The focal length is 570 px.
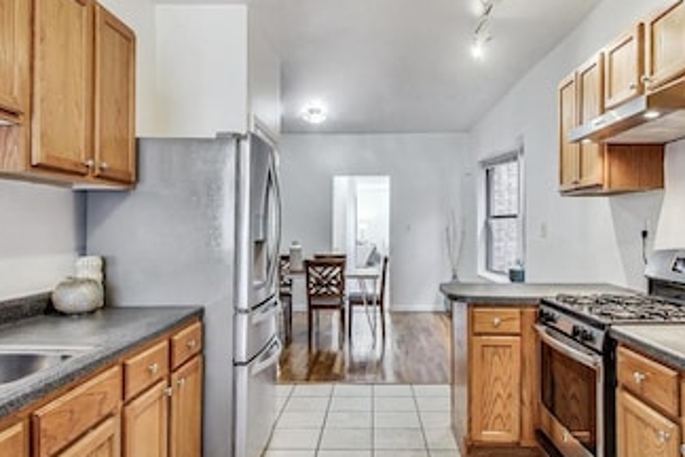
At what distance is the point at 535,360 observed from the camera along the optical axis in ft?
9.35

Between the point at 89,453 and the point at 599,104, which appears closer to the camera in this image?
the point at 89,453

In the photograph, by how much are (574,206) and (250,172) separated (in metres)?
2.32

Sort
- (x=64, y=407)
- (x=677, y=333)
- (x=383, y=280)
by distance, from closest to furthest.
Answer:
(x=64, y=407)
(x=677, y=333)
(x=383, y=280)

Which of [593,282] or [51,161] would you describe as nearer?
[51,161]

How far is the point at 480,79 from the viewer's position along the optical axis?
16.6ft

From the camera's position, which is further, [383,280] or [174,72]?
[383,280]

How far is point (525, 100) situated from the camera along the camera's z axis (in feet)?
16.5

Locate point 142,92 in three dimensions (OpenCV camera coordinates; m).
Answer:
(-1.11, -0.77, 3.23)

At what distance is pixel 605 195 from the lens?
3285 millimetres

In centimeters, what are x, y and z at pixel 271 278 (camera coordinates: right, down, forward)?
(-37, 26, 308)

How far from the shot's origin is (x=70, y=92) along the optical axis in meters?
2.10

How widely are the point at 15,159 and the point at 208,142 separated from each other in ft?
3.11

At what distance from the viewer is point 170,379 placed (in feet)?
7.46

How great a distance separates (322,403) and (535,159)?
8.61 feet

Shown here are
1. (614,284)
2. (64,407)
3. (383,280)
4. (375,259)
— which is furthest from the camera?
(375,259)

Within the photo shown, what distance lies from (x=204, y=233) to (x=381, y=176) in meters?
5.58

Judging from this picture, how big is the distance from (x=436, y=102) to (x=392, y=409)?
344 centimetres

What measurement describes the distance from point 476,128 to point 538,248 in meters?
3.03

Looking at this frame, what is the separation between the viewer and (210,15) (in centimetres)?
339

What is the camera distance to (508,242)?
6.42 meters

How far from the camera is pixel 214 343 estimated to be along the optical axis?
8.72ft

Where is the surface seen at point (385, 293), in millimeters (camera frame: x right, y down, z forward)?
(546, 791, 7050)
